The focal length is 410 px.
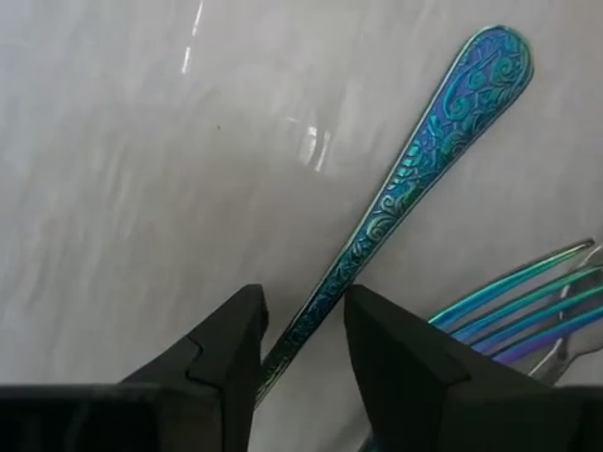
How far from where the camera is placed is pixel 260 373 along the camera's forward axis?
100 mm

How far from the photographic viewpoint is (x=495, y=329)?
105mm

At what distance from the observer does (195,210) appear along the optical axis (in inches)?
3.58

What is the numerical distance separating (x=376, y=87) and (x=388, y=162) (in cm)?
1.7

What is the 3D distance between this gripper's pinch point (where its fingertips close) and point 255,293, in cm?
2.0

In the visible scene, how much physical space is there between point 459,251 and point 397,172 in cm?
2.4

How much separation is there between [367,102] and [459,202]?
0.104 feet

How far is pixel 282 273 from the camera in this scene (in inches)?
3.76

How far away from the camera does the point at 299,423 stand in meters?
0.103

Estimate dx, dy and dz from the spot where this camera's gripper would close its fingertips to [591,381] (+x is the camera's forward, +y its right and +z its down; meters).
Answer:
(0.001, 0.074, 0.020)

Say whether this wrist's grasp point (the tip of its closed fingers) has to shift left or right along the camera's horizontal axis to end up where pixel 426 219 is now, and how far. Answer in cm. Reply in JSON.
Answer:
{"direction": "right", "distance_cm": 2.9}

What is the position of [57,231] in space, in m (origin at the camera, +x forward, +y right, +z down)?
(0.087, -0.055, 0.001)

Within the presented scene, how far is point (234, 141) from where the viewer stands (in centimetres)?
9.0

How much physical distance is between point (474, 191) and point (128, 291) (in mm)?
84

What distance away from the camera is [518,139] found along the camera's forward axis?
9.8 cm

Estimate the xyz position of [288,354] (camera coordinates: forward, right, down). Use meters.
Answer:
(0.100, -0.003, 0.032)

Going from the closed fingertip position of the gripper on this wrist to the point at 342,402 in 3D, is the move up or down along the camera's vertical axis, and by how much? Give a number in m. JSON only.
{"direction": "down", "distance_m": 0.025}

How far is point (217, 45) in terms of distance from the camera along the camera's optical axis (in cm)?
8.7

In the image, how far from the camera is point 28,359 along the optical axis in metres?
0.091

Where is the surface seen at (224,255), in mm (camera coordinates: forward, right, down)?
(93, -18, 7)

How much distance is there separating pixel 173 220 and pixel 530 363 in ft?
0.314

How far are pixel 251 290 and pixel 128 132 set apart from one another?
45 millimetres
